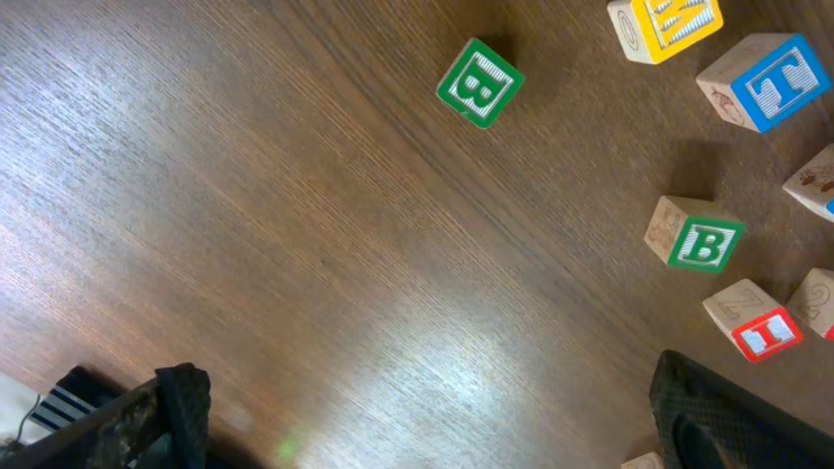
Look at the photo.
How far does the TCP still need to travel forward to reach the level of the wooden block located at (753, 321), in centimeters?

12.0 centimeters.

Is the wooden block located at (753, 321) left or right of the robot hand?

Right.

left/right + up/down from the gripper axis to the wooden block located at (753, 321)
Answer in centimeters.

Right: 19.0 centimeters / down: 7.5 centimeters.

